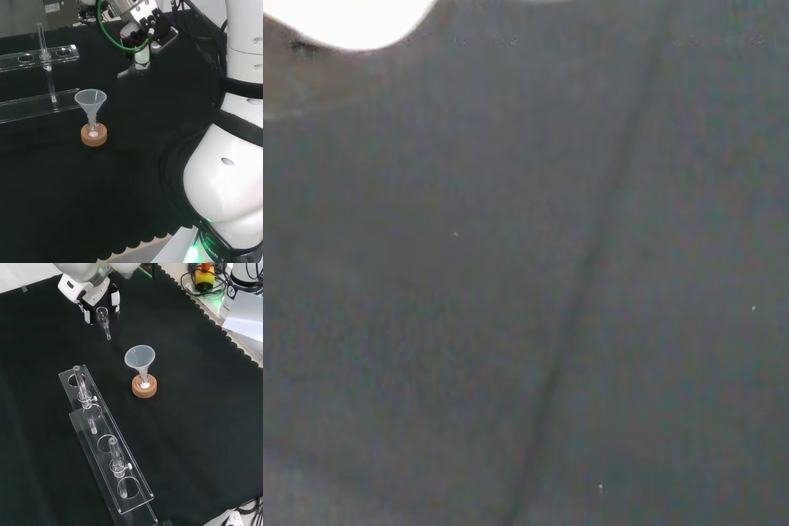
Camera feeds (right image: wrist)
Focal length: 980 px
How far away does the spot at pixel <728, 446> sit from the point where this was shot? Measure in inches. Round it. Approx. 13 inches.
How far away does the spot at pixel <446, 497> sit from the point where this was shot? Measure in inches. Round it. Approx. 12 inches.
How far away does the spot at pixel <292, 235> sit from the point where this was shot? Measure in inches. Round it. Approx. 12 inches.
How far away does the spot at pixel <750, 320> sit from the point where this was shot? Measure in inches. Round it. Approx. 14 inches.
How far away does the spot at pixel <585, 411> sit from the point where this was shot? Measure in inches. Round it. Approx. 13 inches.
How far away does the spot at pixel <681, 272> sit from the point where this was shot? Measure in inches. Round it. Approx. 14 inches.
